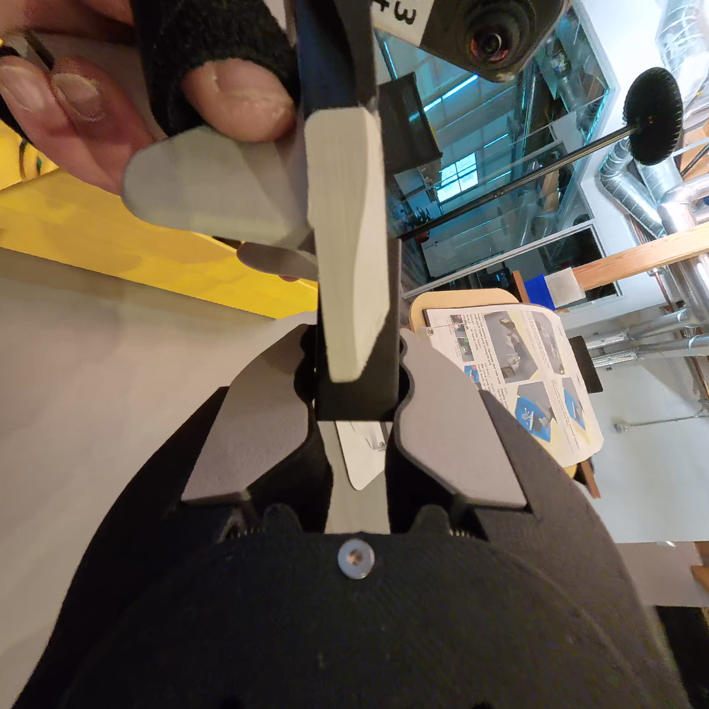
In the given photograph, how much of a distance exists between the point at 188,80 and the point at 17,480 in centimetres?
22.5

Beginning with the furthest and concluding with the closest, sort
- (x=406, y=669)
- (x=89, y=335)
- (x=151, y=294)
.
(x=151, y=294) > (x=89, y=335) > (x=406, y=669)

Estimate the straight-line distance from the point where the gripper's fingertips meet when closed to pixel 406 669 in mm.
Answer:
117

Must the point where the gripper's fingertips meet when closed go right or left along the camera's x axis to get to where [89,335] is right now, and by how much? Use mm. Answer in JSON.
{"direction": "left", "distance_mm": 194}

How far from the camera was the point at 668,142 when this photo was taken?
1344 mm

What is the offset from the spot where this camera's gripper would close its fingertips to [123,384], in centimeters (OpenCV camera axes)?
(-17.6, 3.3, 8.3)

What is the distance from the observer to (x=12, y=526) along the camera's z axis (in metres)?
0.160

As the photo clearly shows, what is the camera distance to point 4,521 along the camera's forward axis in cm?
15.8

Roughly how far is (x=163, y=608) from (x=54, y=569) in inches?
8.15

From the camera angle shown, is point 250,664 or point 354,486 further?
point 354,486

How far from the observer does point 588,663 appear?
0.130 ft

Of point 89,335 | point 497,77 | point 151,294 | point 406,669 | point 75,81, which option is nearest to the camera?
point 406,669

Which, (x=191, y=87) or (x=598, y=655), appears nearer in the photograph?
(x=598, y=655)

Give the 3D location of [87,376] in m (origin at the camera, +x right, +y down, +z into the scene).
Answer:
(-0.187, 0.015, 0.208)

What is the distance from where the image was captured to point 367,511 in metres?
0.482

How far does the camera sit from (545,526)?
5.8cm

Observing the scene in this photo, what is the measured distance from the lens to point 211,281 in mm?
272

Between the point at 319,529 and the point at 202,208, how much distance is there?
0.381 m

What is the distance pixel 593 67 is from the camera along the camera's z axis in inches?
119.63

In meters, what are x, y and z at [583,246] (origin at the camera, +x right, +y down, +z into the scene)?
(3.060, -1.440, 3.979)

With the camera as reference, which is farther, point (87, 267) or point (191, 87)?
point (87, 267)

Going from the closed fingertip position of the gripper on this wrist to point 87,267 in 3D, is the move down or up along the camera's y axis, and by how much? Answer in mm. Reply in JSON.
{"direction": "up", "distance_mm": 55}

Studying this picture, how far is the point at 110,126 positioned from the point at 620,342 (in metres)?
4.988

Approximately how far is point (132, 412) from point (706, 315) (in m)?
3.660

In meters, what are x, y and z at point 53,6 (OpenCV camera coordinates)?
(-0.092, -0.106, 0.091)

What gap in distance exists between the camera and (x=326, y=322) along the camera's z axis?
6.6 cm

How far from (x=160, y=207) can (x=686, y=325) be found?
3.894 meters
